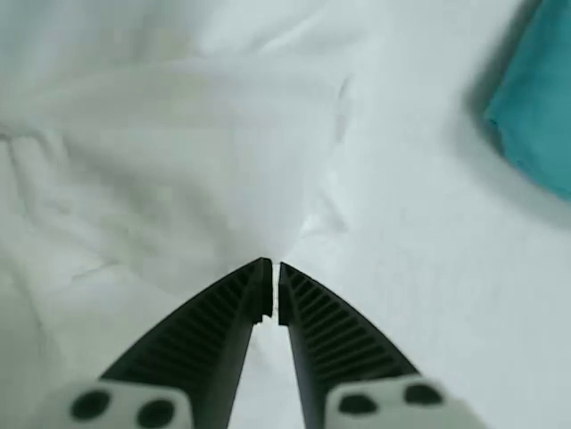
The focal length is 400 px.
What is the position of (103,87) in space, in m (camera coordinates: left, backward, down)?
(0.072, -0.167, -0.050)

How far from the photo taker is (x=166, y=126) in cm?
17.0

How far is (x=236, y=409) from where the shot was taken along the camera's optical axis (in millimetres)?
190

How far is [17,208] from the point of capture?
0.562ft

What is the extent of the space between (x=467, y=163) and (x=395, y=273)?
0.06 metres

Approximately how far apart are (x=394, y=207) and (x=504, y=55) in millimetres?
80

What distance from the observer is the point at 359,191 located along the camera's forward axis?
179mm

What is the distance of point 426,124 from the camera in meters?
0.18

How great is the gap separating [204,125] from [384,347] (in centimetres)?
11.7

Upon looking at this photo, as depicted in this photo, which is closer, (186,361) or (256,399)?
(186,361)

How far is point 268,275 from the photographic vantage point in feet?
0.43

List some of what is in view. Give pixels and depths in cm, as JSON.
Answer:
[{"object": "white cloth", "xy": [178, 179], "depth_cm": 17.3}, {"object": "teal shirt", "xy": [534, 116], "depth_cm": 15.7}]

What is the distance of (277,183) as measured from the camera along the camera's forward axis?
0.18 meters

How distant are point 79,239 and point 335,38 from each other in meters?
0.14

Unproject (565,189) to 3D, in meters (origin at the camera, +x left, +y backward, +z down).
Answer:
(-0.116, -0.165, -0.008)

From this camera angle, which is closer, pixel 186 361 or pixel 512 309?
pixel 186 361

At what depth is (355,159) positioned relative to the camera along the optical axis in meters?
0.18
